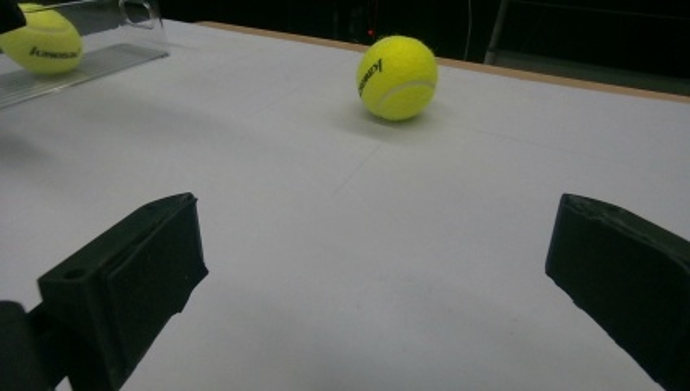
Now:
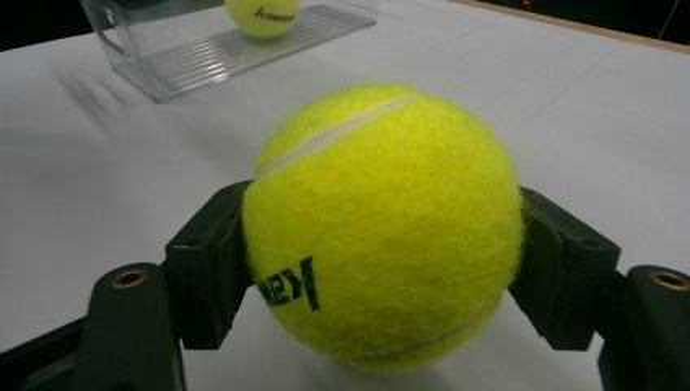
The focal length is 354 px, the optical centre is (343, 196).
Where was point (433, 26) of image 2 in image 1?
[221, 53]
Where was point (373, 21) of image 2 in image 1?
[166, 54]
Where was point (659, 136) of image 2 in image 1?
[346, 109]
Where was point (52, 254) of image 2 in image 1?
out of view
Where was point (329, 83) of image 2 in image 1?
[108, 103]
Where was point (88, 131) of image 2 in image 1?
out of view
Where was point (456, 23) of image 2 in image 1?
[241, 49]
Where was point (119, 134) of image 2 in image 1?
out of view
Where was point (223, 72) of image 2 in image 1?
[5, 104]
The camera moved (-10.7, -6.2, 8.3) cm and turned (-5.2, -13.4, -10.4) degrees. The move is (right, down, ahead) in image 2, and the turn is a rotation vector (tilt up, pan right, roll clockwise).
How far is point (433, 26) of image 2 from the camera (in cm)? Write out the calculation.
Same point in image 1: (221, 53)
Lens distortion: small
With the camera's turn undone = (221, 53) rotated by (5.2, 13.4, 10.4) degrees = (335, 9)
Disparity in x = 335 − 433 = -98 px
Pixels from centre = 335 − 343 = -8 px
Depth = (focal length × move right − pixels from centre × move ahead) / disparity = (354 × (-10.7) − (-8) × 8.3) / (-98) = (-3787.8 − (-66.4)) / (-98) = -3721.4 / (-98) = 38.0 cm
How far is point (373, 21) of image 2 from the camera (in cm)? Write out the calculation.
Same point in image 1: (166, 54)
Lens distortion: small
With the camera's turn undone = (166, 54) rotated by (5.2, 13.4, 10.4) degrees = (284, 6)
Disparity in x = 284 − 373 = -89 px
Pixels from centre = 284 − 343 = -59 px
Depth = (focal length × move right − pixels from centre × move ahead) / disparity = (354 × (-10.7) − (-59) × 8.3) / (-89) = (-3787.8 − (-489.7)) / (-89) = -3298.1 / (-89) = 37.1 cm
